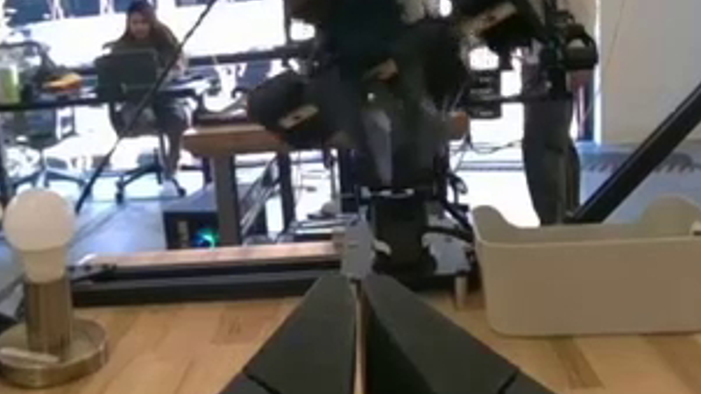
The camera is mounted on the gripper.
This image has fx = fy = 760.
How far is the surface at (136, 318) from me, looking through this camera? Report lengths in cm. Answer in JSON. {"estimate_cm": 73.5}
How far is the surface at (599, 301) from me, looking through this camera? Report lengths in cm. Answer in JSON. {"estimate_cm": 62.5}
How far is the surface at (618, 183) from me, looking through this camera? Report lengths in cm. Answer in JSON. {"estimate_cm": 74.1}
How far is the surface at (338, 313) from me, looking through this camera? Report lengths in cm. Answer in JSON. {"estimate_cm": 9.2}
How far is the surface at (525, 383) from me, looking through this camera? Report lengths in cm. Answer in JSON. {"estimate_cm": 7.4}
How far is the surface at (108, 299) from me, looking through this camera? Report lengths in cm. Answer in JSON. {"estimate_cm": 77.7}
